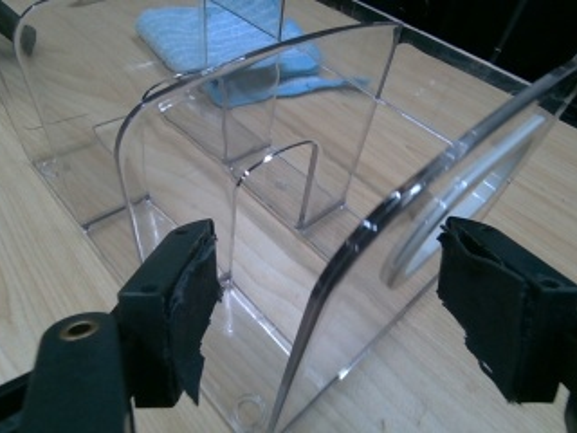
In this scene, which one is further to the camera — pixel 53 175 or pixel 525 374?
pixel 53 175

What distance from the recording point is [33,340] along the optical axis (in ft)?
0.61

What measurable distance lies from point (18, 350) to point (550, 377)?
0.21m

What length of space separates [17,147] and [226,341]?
0.20 metres

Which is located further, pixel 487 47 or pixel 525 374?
pixel 487 47

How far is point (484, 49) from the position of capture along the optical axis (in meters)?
1.96

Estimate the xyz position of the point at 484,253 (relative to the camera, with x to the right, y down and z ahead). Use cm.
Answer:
(4.0, 0.8, 7.9)

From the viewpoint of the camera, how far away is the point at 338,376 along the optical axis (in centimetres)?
18.8

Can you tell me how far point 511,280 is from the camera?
6.9cm

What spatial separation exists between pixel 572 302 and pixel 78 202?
0.835 feet

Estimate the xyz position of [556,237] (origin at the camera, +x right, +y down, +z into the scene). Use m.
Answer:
(0.196, 0.015, 0.281)

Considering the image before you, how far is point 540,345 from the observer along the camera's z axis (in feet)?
0.22

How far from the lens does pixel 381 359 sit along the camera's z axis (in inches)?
7.85

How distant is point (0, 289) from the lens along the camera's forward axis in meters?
0.20

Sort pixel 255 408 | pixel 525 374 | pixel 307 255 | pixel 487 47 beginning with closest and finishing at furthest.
pixel 525 374 < pixel 255 408 < pixel 307 255 < pixel 487 47

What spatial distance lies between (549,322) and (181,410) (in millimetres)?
156

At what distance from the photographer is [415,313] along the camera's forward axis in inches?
8.69
